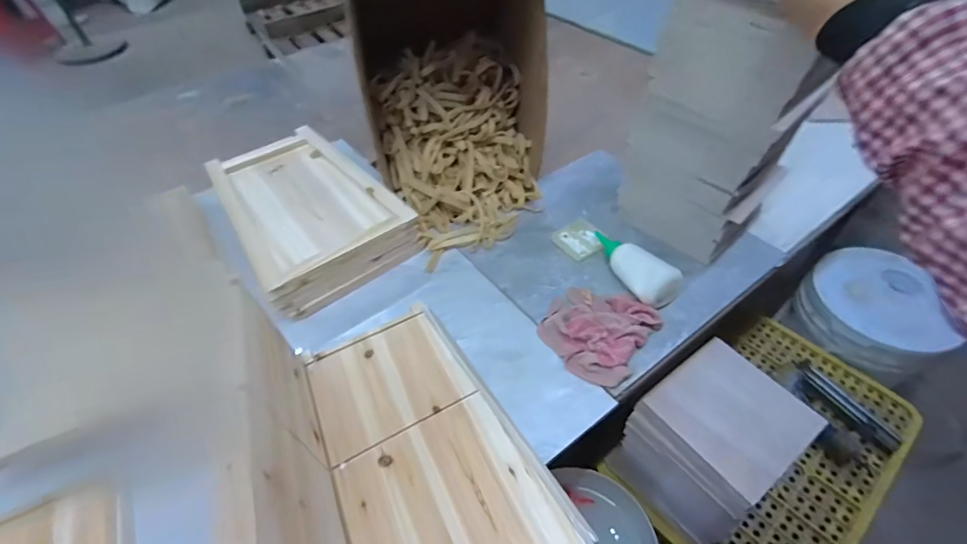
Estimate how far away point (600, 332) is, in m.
0.611
